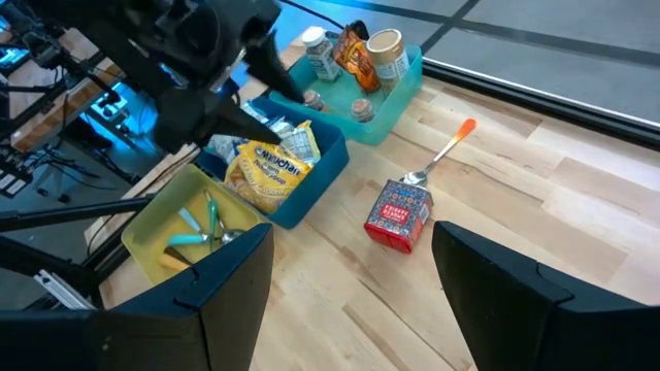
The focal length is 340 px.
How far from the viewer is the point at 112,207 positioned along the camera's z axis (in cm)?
61.1

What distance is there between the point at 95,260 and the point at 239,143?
39.8 cm

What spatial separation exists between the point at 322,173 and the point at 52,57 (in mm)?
1212

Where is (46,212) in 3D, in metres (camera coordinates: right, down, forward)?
(-0.467, 0.050, 0.552)

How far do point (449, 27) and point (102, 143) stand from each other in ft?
7.840

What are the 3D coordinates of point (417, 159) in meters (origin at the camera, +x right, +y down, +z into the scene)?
(0.141, -0.037, 0.534)

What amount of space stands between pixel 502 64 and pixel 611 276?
158.0cm

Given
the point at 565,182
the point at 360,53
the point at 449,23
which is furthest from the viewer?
the point at 449,23

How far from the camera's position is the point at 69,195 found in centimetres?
204.9

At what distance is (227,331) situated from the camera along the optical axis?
0.230ft

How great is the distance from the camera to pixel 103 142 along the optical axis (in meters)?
2.318

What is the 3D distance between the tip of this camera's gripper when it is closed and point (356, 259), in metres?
0.384

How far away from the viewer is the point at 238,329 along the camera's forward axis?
76 millimetres

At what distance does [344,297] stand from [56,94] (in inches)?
61.90

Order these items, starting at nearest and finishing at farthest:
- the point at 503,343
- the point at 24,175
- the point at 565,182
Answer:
1. the point at 503,343
2. the point at 565,182
3. the point at 24,175

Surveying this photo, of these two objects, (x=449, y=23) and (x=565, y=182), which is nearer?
(x=565, y=182)

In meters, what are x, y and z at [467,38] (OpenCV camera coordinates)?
(0.777, -0.803, 1.858)

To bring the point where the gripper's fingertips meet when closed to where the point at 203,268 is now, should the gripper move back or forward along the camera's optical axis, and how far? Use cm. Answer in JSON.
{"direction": "back", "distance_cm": 3.5}

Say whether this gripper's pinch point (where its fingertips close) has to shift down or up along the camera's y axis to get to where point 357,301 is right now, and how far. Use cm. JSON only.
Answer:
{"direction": "down", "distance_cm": 14.0}

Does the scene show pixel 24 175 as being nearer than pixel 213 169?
No

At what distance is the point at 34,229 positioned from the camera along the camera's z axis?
0.638 metres

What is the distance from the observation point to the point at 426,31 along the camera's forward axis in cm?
203.1

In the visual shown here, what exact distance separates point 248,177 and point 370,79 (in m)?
0.298

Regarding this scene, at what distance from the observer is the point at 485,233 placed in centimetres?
43.2

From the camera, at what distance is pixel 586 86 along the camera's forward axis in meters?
1.421

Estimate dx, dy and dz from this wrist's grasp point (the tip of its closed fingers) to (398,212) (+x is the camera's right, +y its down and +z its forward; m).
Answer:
(0.083, 0.021, 0.337)

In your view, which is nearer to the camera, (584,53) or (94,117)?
(584,53)
